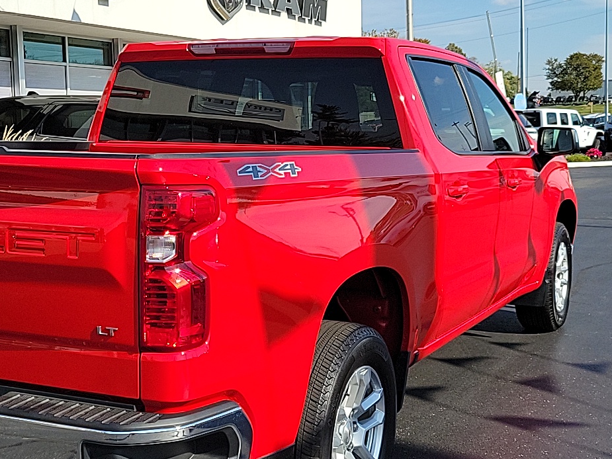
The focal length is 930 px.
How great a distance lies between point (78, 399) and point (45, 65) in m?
16.9

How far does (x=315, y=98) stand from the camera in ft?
14.7

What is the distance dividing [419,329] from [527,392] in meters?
1.56

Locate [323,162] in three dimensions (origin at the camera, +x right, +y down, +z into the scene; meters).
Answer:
(0.06, -0.24, 3.32)

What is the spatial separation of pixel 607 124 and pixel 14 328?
4267 centimetres

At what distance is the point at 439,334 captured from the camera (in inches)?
180

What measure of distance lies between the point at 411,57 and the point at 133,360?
250cm

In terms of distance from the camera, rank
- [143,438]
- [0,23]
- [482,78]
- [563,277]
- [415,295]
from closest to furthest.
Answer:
1. [143,438]
2. [415,295]
3. [482,78]
4. [563,277]
5. [0,23]

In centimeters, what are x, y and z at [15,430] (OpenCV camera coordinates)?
(-84, 58, 274)

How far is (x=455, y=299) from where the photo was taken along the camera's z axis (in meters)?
4.64

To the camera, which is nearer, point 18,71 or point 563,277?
point 563,277

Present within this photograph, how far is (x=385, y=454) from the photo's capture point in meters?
3.85

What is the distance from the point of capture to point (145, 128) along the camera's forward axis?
15.5 feet

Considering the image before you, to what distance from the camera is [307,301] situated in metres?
3.23

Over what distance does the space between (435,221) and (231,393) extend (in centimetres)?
169

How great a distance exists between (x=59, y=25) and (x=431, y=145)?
14645 millimetres

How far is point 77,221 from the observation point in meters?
2.68

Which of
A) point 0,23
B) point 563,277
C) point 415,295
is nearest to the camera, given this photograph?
point 415,295

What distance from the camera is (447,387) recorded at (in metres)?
5.58

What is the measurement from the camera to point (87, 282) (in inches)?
106

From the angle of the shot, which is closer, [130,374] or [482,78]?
[130,374]

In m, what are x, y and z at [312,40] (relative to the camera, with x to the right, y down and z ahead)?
(0.03, -0.91, 4.49)

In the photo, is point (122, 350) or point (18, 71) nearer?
point (122, 350)
